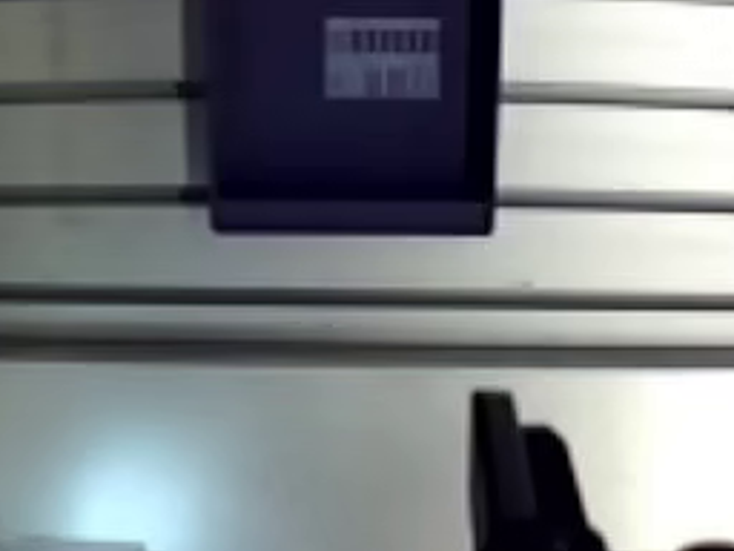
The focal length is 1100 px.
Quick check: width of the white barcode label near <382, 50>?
5.0 centimeters.
